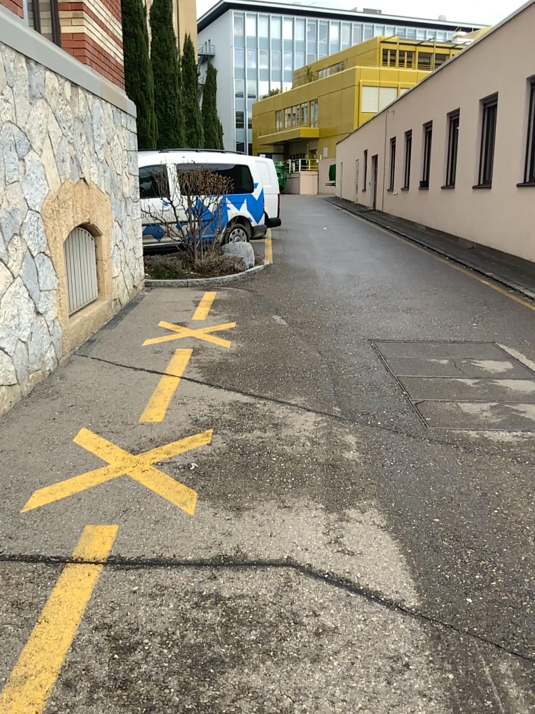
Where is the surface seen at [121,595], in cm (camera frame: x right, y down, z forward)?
(-55, 89, 245)

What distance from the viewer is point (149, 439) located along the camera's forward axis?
3.86 meters

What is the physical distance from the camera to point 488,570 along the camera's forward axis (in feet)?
8.68

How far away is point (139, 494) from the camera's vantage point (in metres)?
3.19

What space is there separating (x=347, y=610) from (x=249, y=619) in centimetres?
36

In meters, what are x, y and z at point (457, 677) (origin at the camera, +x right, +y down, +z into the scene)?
(0.61, 1.02, 2.10)

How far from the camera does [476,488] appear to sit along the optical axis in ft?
11.0

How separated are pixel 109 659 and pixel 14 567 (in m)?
0.70

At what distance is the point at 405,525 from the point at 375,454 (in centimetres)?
78

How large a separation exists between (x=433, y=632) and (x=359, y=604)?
273mm

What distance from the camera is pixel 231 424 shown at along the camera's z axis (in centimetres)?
410

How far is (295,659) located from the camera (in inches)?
84.6

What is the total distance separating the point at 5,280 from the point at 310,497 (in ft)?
7.88

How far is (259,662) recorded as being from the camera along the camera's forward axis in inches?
83.9

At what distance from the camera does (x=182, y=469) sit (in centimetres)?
344

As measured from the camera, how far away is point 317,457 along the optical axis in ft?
12.0

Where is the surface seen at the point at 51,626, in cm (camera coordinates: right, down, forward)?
(-75, 93, 228)

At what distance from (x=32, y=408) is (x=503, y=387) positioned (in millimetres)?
3410
